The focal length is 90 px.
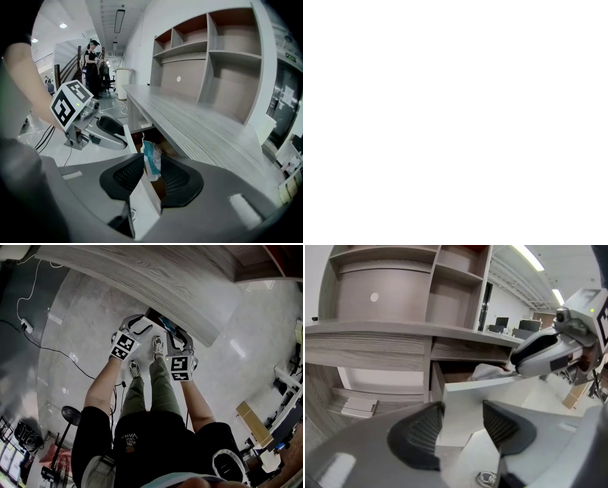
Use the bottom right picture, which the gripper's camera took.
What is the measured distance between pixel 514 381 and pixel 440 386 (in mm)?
105

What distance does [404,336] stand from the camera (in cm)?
12.6

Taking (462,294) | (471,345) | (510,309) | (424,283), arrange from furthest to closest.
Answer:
(510,309) → (462,294) → (424,283) → (471,345)

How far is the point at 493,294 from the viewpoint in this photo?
2733 millimetres

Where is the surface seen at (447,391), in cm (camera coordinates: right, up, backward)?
(-0.8, -2.3, -8.4)

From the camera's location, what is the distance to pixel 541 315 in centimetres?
310.7

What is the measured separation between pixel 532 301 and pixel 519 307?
2.135 feet

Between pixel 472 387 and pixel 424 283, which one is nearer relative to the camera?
pixel 472 387

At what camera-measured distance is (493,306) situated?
2968 mm

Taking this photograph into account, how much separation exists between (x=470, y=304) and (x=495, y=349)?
0.409m

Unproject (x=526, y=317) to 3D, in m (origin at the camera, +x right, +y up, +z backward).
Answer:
(3.627, 2.478, -3.574)

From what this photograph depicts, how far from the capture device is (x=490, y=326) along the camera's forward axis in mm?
3030

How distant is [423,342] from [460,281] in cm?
49.4

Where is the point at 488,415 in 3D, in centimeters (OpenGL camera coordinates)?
(3.3, -5.2, -8.8)

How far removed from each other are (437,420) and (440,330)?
0.330 feet

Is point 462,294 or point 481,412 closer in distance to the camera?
point 481,412

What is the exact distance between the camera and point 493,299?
281.7 centimetres

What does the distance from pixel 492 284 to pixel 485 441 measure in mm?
4266

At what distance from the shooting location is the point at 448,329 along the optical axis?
0.105 metres

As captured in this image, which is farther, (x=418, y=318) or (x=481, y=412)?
(x=418, y=318)

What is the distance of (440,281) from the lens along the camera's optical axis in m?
0.375

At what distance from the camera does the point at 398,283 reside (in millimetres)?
317

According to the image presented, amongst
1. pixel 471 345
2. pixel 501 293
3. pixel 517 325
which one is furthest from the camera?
pixel 517 325
